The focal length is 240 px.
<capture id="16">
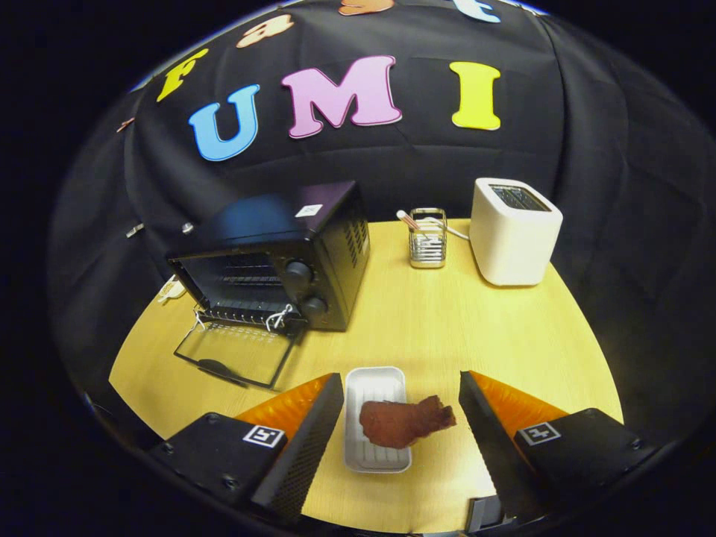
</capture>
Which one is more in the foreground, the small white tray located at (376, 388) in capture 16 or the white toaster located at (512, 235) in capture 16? The small white tray
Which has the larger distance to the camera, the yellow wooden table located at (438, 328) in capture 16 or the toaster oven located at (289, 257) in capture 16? The yellow wooden table
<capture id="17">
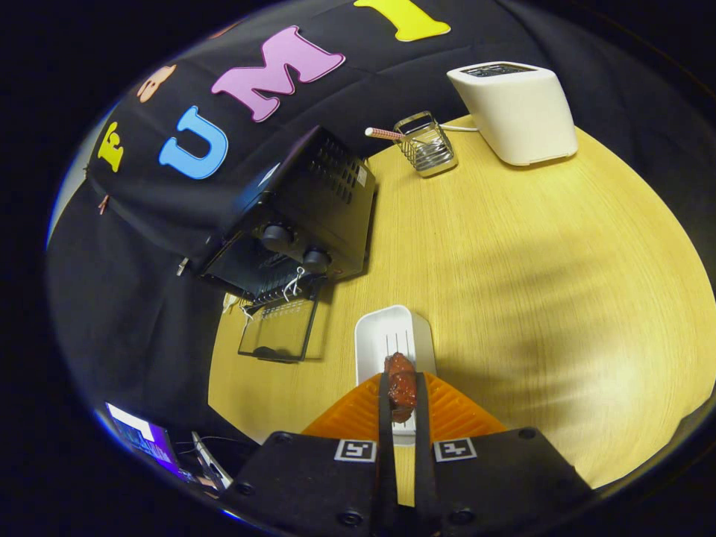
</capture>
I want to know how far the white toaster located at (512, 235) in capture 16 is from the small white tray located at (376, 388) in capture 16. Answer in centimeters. 31.4cm
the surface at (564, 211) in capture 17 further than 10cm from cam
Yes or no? Yes
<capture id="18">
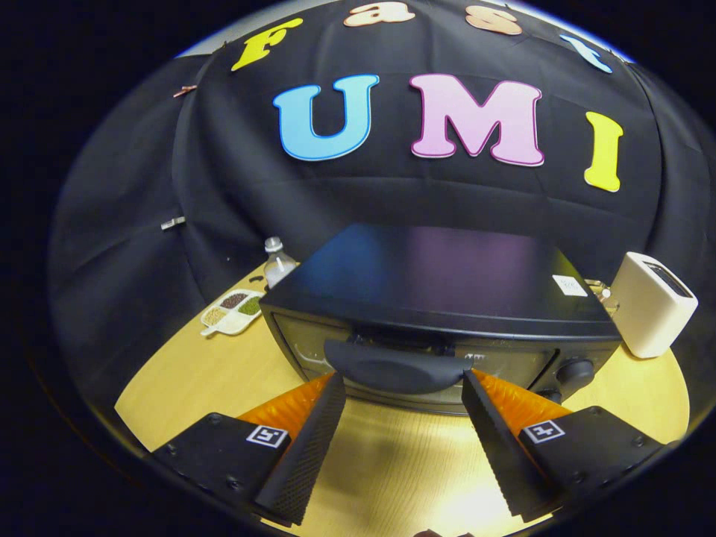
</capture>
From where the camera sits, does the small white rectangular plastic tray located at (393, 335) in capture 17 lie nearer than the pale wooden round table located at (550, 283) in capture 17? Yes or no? No
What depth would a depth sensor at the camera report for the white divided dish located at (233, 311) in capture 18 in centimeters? 48.2cm
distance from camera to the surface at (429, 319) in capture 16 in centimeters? 36.3cm
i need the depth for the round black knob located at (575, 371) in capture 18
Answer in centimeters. 11.6cm
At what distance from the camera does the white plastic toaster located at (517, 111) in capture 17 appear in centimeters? 16.9cm
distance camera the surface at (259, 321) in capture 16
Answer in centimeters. 38.2cm
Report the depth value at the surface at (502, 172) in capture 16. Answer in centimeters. 63.6cm
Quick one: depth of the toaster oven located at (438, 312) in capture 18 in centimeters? 16.2cm
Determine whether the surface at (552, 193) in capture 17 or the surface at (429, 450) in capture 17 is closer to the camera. The surface at (429, 450) in capture 17
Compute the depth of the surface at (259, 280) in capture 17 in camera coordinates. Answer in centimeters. 54.0cm
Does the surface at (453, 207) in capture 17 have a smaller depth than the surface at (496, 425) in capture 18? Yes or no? No
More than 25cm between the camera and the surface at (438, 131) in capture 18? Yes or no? Yes
